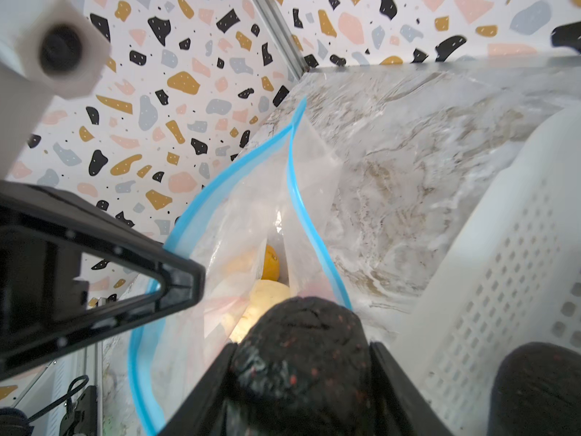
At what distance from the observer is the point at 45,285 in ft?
0.340

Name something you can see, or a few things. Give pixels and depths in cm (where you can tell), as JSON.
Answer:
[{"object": "yellow-orange ball", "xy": [272, 264]}, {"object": "light-blue zipper", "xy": [300, 211]}, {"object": "dark speckled ball", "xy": [300, 340], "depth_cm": 7.4}, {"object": "cream ball", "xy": [269, 298]}]

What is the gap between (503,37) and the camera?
0.307 meters

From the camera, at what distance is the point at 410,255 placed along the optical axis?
24.7 cm

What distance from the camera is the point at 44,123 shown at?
18.12 inches

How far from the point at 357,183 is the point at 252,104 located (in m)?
0.421

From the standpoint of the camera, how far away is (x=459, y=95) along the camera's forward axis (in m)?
0.311

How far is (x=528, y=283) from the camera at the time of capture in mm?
160

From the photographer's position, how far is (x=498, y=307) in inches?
5.78

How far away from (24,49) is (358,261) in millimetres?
273

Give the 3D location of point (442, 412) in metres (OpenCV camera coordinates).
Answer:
(0.090, 0.107, 0.140)

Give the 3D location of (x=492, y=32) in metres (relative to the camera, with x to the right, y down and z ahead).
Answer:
(0.275, -0.236, 0.313)

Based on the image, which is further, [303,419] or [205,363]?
[205,363]

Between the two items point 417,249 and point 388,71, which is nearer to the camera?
point 417,249

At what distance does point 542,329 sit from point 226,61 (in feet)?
2.172

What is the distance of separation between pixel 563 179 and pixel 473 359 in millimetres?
120

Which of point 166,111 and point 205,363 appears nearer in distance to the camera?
point 205,363

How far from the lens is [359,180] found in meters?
0.336
